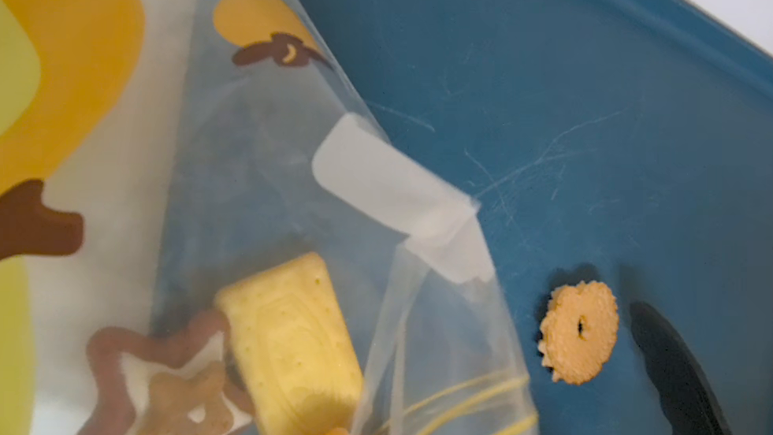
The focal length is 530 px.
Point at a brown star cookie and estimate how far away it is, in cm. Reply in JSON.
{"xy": [170, 405], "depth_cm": 13.6}
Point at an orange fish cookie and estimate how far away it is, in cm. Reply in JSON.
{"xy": [580, 326], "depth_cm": 23.2}
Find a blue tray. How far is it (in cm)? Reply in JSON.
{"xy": [648, 155], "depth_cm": 24.6}
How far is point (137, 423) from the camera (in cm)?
13.3
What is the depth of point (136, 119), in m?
0.14
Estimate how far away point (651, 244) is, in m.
0.25
